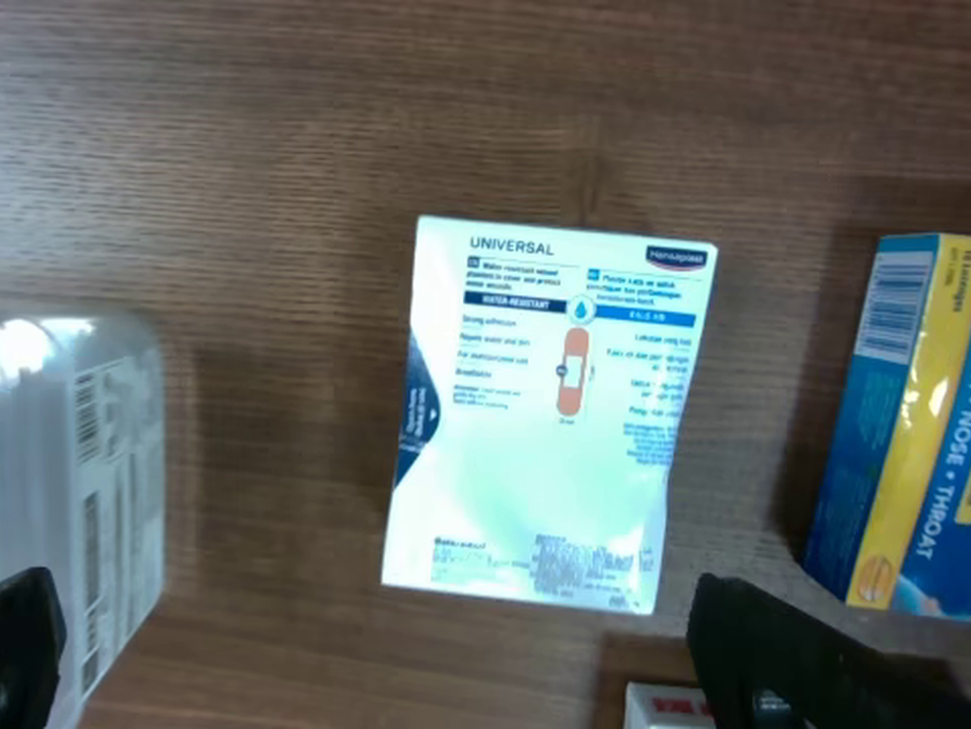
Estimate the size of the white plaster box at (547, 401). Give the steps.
Actual size ≈ 10.6 cm
Edge pixels: (526, 600), (567, 229)
Size in the image = √((567 - 526)² + (600 - 229)²) = 373 px
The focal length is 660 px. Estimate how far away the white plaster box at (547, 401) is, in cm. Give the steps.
Depth = focal length · actual size / size in the image = 660 · 10.6 / 373 = 18.8 cm
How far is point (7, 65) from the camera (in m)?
0.213
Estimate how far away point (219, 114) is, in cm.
21.2
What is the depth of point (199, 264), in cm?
21.9
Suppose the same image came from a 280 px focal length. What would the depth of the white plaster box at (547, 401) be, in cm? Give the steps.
Depth = focal length · actual size / size in the image = 280 · 10.6 / 373 = 8.0 cm
